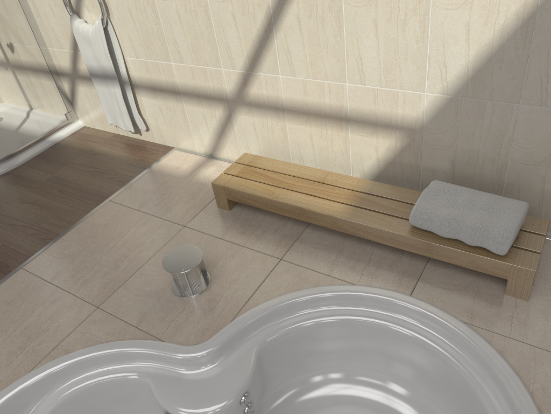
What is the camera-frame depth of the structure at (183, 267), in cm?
177.1
